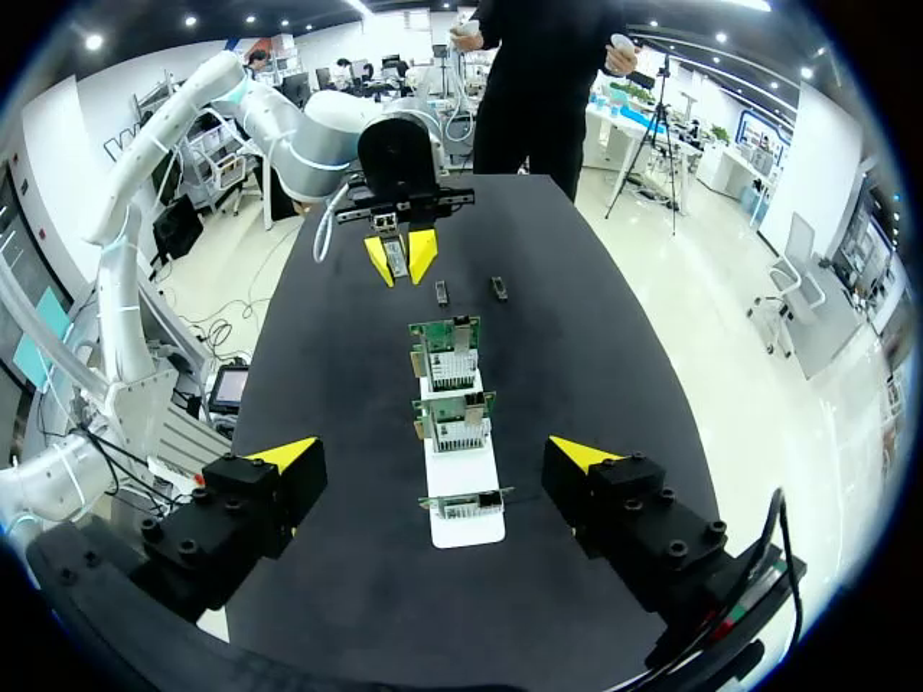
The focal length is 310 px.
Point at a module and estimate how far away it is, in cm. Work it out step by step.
Pixel: (456, 421)
Edges: (417, 428), (489, 418)
Size in the image = √((489 − 417)² + (428 − 418)²) = 73 px
Physical size ≈ 6.6 cm
Depth = focal length × physical size / size in the image = 310 × 6.6 / 73 = 28.0 cm
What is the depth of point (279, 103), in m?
0.352
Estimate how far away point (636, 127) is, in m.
1.632
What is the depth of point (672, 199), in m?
2.224
